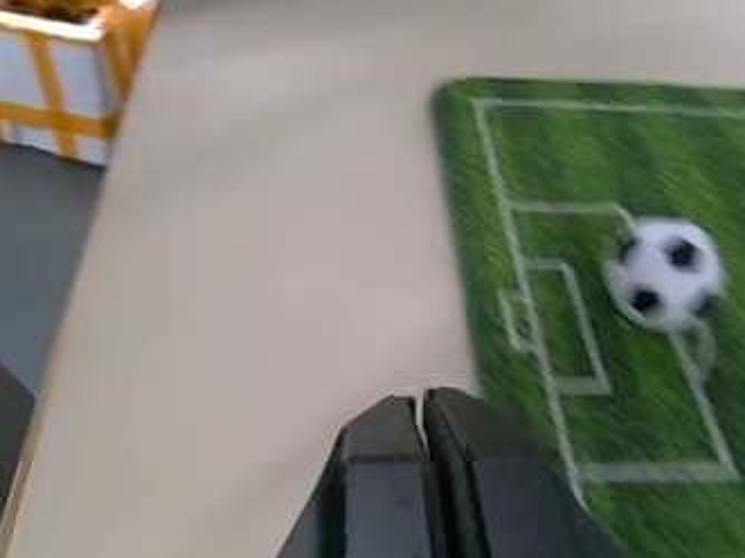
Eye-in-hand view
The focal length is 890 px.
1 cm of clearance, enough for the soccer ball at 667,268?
nope

